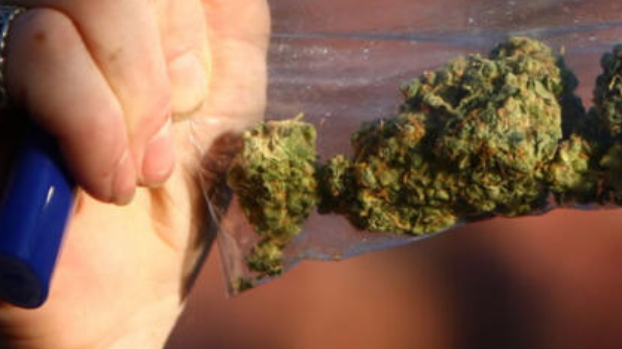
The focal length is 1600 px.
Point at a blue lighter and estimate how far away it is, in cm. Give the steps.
Position in the image: (30, 222)
Opposite edges: (14, 303), (46, 132)
Size in pixels = √((46 - 14)² + (303 - 132)²) = 174 px
Real size ≈ 2.9 cm
Distance from the camera = focal length × real size / size in pixels = 1600 × 2.9 / 174 = 26.7 cm
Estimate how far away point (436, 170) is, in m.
0.278
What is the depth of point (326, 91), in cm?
30.3
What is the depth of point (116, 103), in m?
0.272
